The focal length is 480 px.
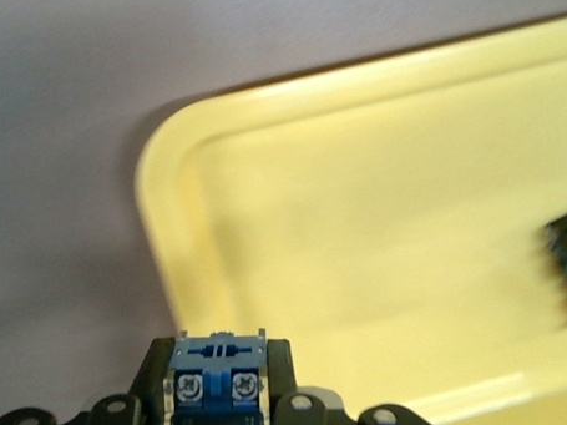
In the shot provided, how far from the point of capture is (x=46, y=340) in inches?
9.70

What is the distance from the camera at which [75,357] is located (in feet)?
0.831

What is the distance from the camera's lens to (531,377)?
1.056ft

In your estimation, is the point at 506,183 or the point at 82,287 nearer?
the point at 82,287

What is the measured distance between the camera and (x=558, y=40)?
0.684ft

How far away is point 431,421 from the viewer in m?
0.320

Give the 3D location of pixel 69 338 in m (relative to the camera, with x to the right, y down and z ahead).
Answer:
(-0.112, 0.066, 0.248)

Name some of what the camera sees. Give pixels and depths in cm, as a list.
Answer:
- yellow tray (349, 212): 24.8 cm

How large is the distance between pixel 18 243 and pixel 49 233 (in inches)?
0.62

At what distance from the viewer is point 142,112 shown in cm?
20.9

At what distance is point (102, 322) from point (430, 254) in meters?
0.178

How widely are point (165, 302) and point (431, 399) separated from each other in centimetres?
18.0

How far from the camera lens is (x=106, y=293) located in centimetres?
24.2

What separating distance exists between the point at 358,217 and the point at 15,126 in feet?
0.549

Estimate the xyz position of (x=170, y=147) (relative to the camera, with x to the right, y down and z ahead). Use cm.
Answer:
(-4.5, -2.6, 18.9)

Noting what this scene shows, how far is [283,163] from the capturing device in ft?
0.757

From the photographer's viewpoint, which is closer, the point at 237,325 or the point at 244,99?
the point at 244,99

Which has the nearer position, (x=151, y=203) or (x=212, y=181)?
(x=151, y=203)
